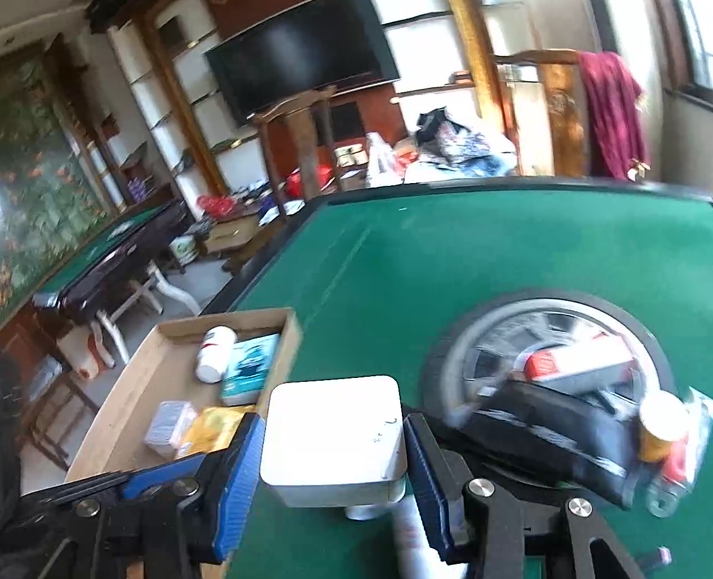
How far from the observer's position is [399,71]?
178.0 cm

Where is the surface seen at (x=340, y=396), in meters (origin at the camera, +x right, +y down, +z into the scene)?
(-0.006, 0.039, 0.122)

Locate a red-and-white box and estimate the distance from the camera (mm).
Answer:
(578, 359), 218 mm

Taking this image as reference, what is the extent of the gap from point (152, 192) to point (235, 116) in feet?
4.193

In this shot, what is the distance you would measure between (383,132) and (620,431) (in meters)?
2.286

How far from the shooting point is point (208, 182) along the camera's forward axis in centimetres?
271.4

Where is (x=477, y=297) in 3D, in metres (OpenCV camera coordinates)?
(0.128, 0.006, 0.353)

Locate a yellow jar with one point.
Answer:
(663, 423)

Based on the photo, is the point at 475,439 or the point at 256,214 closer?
the point at 475,439

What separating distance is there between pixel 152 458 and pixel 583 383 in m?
0.388

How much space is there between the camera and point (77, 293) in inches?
46.01

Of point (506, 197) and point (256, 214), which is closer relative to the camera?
point (506, 197)

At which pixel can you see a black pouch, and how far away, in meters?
(551, 428), 0.169 meters

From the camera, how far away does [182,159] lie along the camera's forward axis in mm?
2633

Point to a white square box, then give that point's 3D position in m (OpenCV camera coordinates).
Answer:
[332,439], at (-0.008, 0.050, 0.109)

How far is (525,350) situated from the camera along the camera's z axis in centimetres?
27.6

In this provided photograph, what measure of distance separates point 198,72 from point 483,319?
2.870 metres

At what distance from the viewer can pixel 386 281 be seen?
42.3 cm

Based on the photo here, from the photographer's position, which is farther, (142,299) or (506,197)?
(142,299)

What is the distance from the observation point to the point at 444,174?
1761 mm

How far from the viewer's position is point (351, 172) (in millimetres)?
2224
